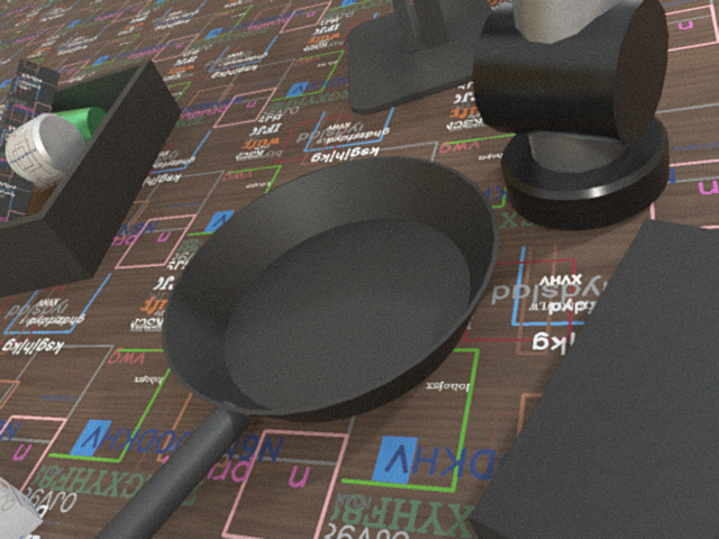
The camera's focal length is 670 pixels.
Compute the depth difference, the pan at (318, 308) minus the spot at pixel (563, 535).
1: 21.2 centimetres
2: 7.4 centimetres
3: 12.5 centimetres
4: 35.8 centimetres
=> 1: 21.2 centimetres
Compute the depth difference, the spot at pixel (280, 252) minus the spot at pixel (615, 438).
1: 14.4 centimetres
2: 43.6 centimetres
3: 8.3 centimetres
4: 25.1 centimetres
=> 4: 25.1 centimetres
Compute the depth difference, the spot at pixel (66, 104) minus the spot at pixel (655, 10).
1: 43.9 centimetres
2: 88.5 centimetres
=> 1: 43.9 centimetres
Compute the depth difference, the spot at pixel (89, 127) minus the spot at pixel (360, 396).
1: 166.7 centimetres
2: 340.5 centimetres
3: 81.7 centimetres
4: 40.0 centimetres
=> 4: 40.0 centimetres
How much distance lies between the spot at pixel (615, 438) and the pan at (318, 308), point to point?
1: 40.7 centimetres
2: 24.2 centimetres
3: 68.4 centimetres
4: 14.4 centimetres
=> 2: 24.2 centimetres
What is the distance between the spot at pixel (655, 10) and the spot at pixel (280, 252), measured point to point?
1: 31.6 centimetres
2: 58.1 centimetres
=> 1: 31.6 centimetres
